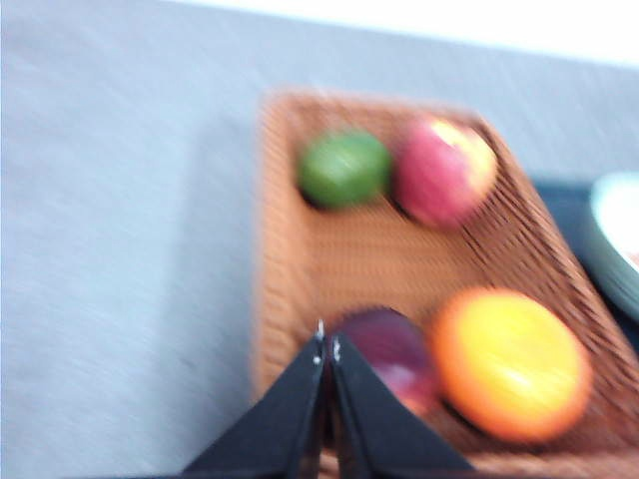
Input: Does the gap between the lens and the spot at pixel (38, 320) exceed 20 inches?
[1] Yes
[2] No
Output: 2
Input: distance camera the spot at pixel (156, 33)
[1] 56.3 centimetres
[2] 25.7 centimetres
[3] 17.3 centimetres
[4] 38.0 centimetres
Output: 1
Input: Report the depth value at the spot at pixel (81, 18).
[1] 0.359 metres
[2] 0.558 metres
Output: 2
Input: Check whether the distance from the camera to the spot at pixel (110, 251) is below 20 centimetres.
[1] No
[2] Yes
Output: 1
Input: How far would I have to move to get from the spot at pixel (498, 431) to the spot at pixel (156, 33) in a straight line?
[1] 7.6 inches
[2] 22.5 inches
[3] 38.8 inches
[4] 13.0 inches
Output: 2
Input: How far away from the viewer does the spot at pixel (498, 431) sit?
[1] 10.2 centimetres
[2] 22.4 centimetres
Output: 2
